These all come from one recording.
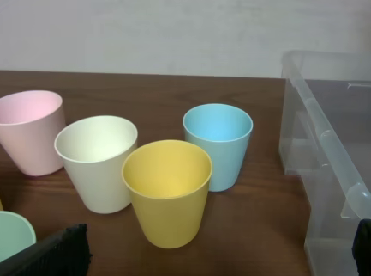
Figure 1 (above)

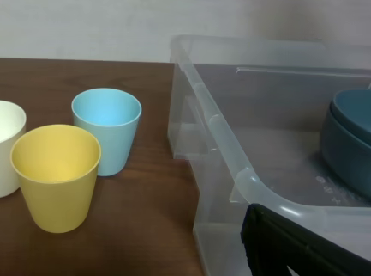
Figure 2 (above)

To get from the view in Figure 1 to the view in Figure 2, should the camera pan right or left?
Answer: Right
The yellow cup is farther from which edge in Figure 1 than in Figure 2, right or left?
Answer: Left
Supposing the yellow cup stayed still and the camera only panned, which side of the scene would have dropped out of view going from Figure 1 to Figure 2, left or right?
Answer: Left
